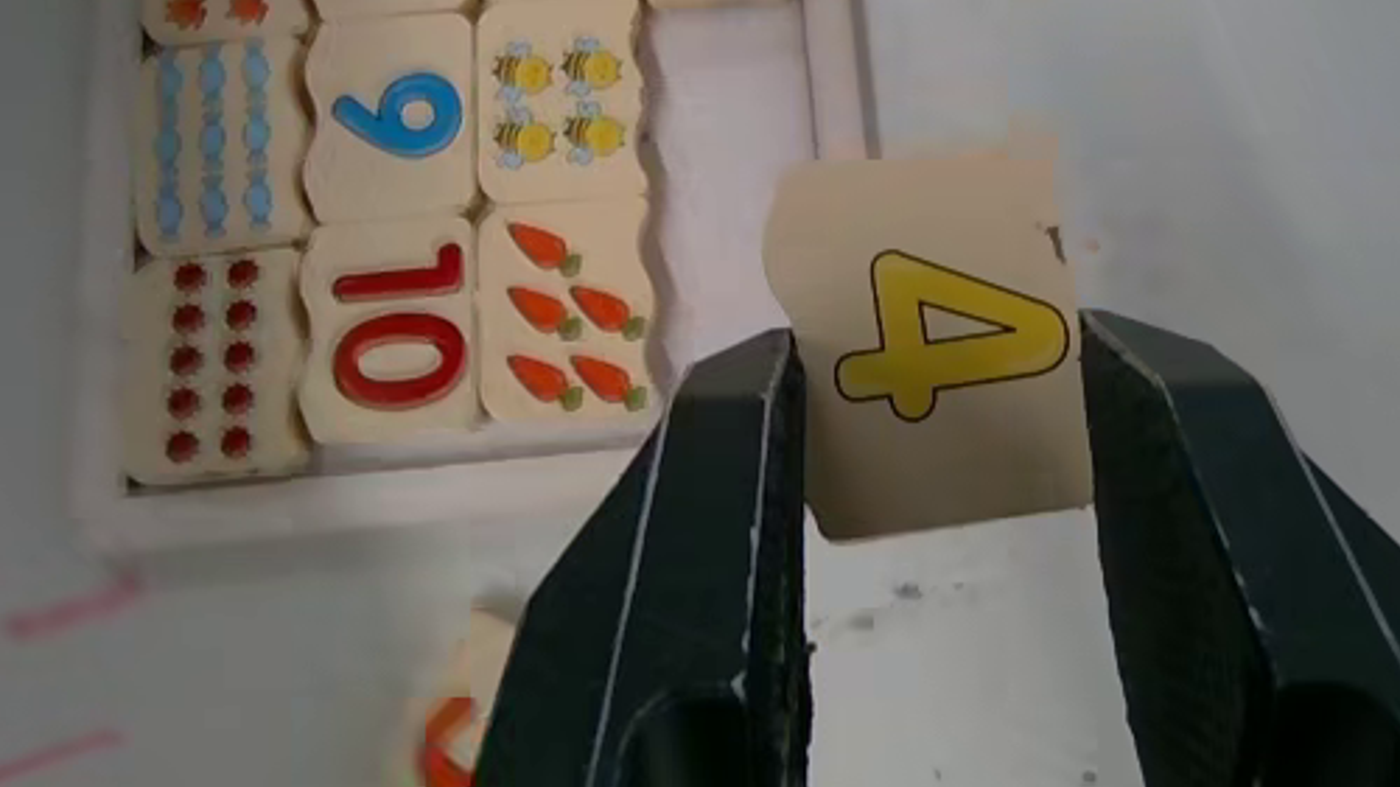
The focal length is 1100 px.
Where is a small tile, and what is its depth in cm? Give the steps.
Position in the image: (390, 82)
Opposite edges: (318, 120), (472, 116)
Apparent span = √((472 - 318)² + (120 - 116)²) = 154 px
True span ≈ 2.5 cm
Distance = focal length × true span / apparent span = 1100 × 2.5 / 154 = 17.9 cm
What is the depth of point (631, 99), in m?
0.183
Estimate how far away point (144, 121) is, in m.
0.180
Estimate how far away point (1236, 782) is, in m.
0.064
